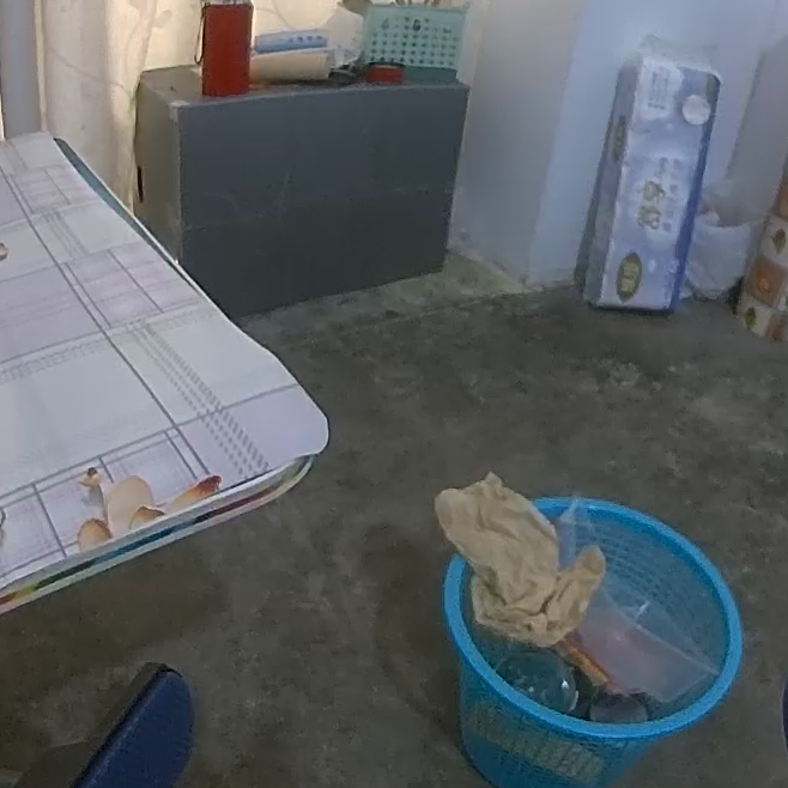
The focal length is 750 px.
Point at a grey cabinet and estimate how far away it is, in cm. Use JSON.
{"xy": [309, 187], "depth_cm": 105.9}
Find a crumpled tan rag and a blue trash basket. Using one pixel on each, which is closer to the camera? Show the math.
Crumpled tan rag: pixel (521, 556), depth ≈ 55.2 cm
Blue trash basket: pixel (591, 737), depth ≈ 45.2 cm
Comparison: 45.2 < 55.2
Closer to the camera: blue trash basket
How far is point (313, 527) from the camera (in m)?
0.81
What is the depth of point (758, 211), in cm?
142.3
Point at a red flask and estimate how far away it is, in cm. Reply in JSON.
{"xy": [225, 38], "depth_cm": 86.5}
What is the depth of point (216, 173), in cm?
95.4
